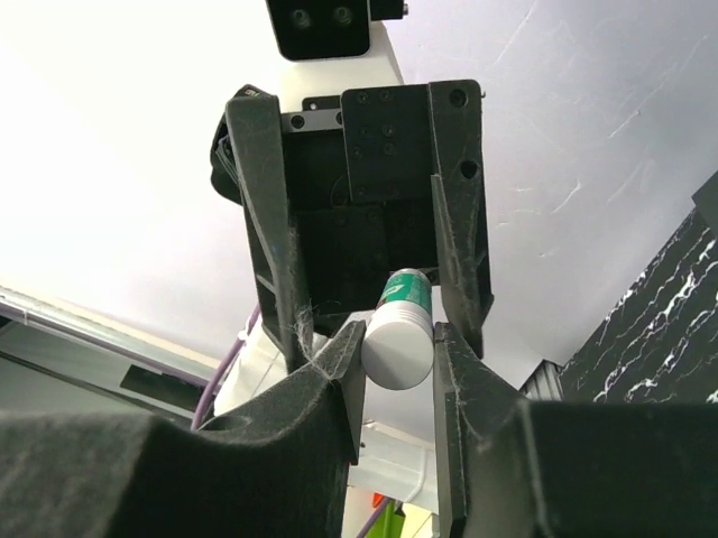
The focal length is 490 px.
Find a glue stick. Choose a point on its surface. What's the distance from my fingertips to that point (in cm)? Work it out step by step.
Where the fingertips would meet: at (399, 331), depth ~ 14.9 cm
Glue stick: at (398, 335), depth ~ 12.6 cm
Forward = object depth - fingertip depth = 12.6 - 14.9 = -2.3 cm
Right of the fingertips ~ 0.1 cm
Down from the fingertips ~ -0.2 cm
Total distance = sqrt(forward**2 + right**2 + down**2) = sqrt((-2.3)**2 + 0.1**2 + (-0.2)**2) = 2.3 cm
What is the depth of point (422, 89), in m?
0.21
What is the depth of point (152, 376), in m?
0.91
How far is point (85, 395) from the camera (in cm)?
296.1
